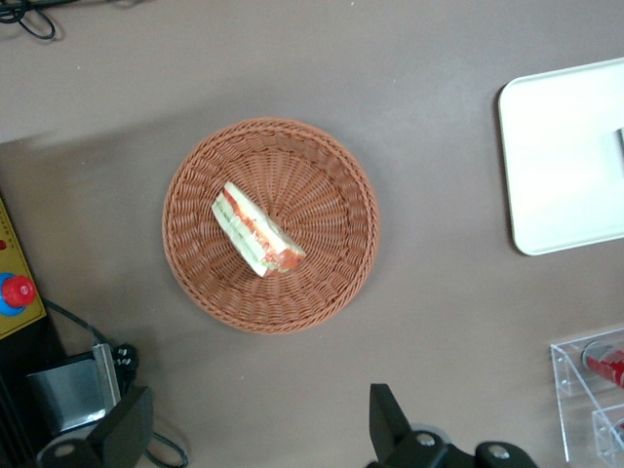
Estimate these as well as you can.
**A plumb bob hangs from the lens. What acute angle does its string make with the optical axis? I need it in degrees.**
7

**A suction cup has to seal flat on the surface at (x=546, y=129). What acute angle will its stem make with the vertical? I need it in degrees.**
1

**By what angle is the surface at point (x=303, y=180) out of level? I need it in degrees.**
4

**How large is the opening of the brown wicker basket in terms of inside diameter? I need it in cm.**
27.4

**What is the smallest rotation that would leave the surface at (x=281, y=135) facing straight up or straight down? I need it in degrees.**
63

